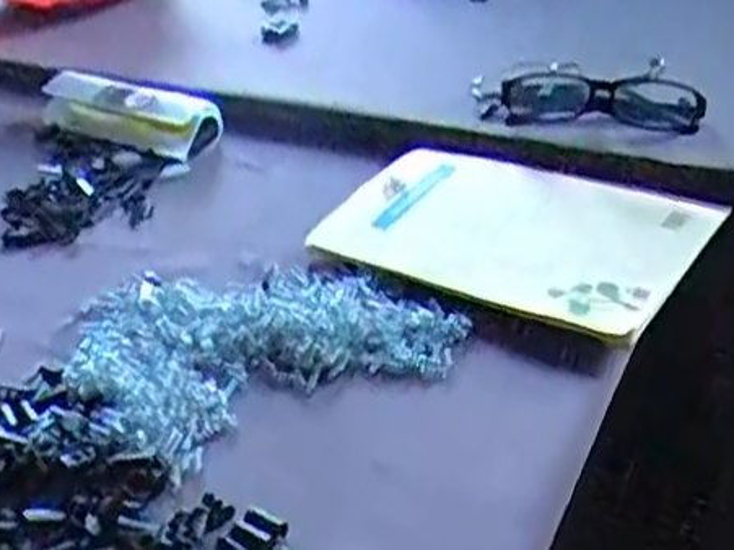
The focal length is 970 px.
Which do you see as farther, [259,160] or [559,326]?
[259,160]

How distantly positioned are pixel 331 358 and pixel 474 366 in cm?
7.4

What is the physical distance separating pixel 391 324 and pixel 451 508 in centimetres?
12.4

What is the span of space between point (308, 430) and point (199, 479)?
0.182 feet

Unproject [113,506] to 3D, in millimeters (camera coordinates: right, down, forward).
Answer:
(-111, 101, 428)

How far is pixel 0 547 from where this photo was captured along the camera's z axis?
0.416m

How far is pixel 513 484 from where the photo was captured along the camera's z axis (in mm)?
418

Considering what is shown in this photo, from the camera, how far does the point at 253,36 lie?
0.900 m

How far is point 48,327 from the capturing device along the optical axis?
21.95 inches

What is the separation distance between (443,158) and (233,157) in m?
0.155

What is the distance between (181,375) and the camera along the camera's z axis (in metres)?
0.500

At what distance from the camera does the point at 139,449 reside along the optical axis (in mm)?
456

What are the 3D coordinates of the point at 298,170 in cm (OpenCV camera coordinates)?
(-4.6, -7.0, 65.2)

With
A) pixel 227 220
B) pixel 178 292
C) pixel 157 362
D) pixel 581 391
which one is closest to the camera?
pixel 581 391

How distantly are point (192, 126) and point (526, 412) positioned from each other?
37.7 centimetres

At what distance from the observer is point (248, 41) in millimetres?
901

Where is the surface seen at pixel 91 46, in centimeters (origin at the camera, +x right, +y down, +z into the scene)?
(-28.3, -23.5, 101.0)

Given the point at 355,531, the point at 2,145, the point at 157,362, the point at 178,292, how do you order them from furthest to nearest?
the point at 2,145, the point at 178,292, the point at 157,362, the point at 355,531

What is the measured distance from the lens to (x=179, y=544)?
0.411 meters

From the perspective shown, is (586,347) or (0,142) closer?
(586,347)

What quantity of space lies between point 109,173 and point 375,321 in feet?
0.919

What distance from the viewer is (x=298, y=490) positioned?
430mm

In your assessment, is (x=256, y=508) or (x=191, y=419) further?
(x=191, y=419)
